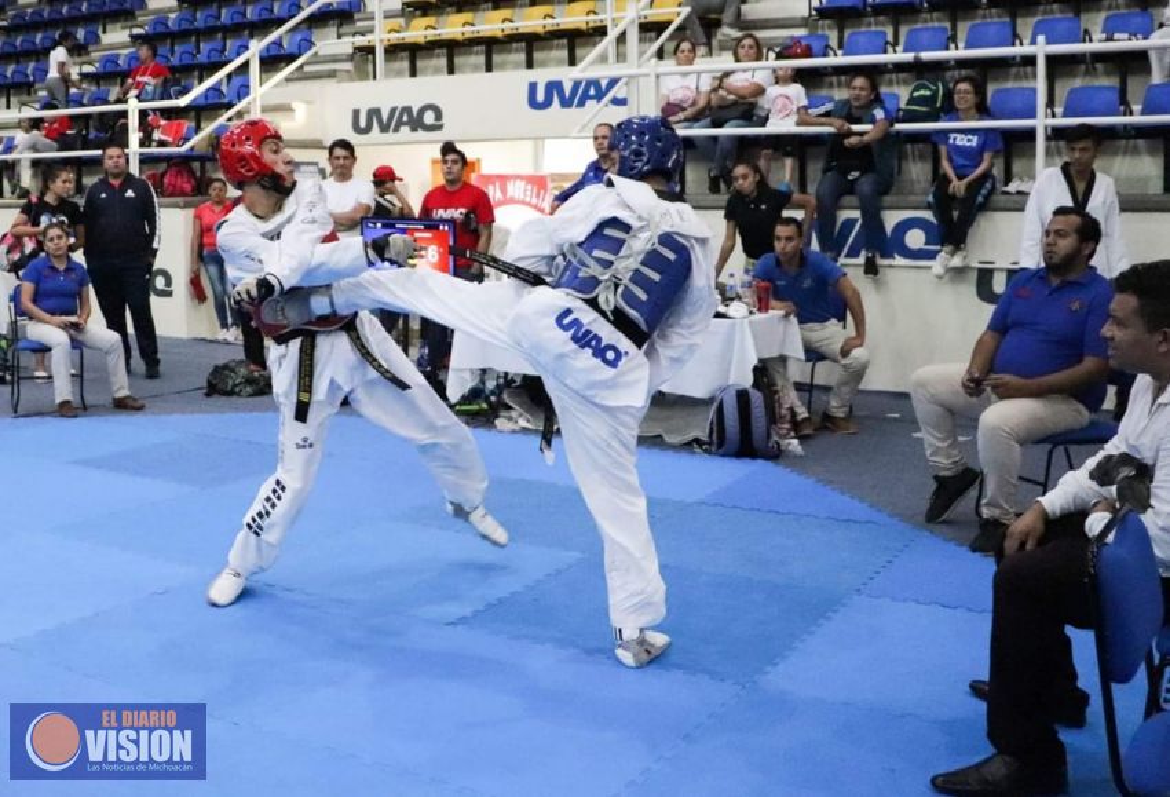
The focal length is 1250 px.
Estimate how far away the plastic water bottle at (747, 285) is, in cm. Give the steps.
Endpoints: (748, 265), (751, 310)
True size ≈ 28.6 cm
Size in pixels = √((751 − 748)² + (310 − 265)²) = 45 px
Distance = focal length × true size ÷ size in pixels = 1250 × 28.6 ÷ 45 = 794.4 cm
